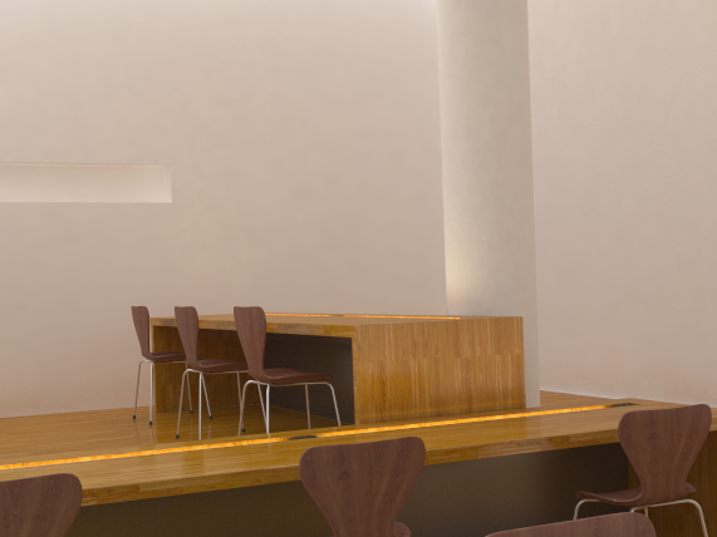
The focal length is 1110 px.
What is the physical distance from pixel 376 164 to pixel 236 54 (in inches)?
51.1

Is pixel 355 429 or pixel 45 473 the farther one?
pixel 355 429

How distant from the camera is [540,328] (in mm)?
7620

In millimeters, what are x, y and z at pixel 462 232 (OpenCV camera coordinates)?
(480, -164, 5120)

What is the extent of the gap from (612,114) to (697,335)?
153 cm

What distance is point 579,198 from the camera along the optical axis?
7181 millimetres

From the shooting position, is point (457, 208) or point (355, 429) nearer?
point (355, 429)

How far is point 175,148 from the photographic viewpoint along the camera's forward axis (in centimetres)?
776

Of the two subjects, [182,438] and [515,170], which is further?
[182,438]

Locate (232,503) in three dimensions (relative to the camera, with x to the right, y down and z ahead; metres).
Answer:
(-0.45, 0.85, 4.00)

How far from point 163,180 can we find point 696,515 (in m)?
4.75

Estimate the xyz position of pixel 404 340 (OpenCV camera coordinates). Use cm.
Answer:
(18, 28, 436)

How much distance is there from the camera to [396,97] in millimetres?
8475

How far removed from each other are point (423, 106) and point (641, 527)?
22.3 ft

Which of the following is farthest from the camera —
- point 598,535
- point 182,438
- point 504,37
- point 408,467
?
point 182,438

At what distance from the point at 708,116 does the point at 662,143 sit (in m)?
0.41

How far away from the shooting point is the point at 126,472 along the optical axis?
3.32 m

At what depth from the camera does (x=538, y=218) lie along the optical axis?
762 centimetres

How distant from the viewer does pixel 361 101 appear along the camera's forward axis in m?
8.35

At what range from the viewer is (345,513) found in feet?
10.2

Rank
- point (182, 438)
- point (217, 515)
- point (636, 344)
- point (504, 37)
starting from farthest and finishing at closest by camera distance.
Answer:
1. point (636, 344)
2. point (182, 438)
3. point (504, 37)
4. point (217, 515)

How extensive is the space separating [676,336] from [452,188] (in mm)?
1987

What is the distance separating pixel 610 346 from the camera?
6906mm
